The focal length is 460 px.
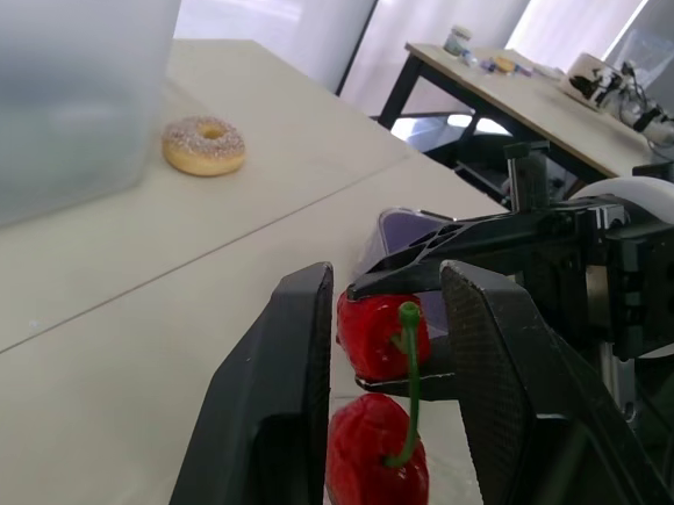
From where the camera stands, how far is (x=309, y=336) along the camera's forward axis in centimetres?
6.8

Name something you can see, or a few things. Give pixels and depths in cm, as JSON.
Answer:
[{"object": "stem", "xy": [411, 365], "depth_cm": 11.0}]

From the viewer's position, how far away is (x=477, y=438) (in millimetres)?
78

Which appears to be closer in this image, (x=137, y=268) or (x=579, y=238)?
(x=579, y=238)

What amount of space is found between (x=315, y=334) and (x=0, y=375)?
275mm

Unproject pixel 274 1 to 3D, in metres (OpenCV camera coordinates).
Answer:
(-0.132, -0.536, 0.963)

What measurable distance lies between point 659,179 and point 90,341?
0.32 meters

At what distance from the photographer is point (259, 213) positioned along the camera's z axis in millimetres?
465

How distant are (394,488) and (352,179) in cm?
51.6

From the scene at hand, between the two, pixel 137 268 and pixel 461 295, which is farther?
pixel 137 268

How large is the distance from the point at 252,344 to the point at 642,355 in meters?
0.12

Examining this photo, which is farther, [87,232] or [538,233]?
[87,232]

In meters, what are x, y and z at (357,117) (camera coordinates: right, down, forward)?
(0.034, -0.222, 0.750)

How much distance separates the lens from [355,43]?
1.30 m

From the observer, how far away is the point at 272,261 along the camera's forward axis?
41.9cm

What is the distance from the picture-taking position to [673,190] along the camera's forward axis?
14.3 centimetres

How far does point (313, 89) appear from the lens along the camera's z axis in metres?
0.77

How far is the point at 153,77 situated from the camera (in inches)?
14.04
